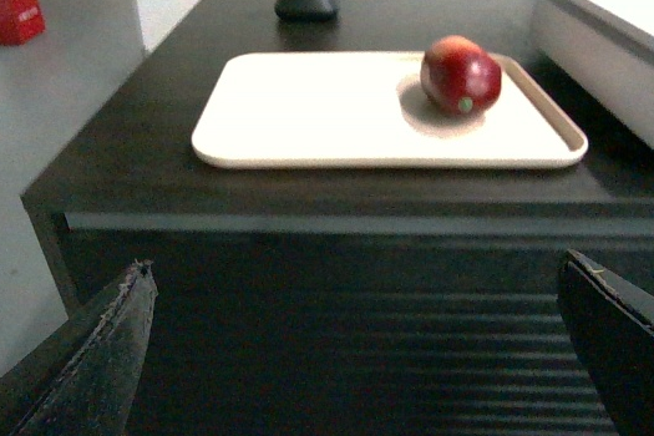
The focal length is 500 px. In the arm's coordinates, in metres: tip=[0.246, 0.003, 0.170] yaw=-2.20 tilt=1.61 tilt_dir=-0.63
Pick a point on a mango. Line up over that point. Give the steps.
Mango: pixel (460, 76)
Spot straight below the gripper: below the image
Gap right in the image: about 0.117 m
Gap up in the image: about 0.315 m
Image right, in the arm's axes = (cos(yaw), sin(yaw)) = (cos(-2.20), sin(-2.20)) = (-0.589, -0.808)
Image up, in the arm's axes = (-sin(yaw), cos(yaw)) = (0.808, -0.589)
Move = gap right * image right + gap up * image up = 0.117 * (-0.589, -0.808) + 0.315 * (0.808, -0.589) = (0.186, -0.280) m
Goal = tip + move = (0.246, 0.003) + (0.186, -0.280) = (0.432, -0.277) m
Distance to move = sqrt(0.186^2 + (-0.280)^2) = 0.336 m
Lined up before moving (within 0.02 m)? 0.336 >= 0.02, so no
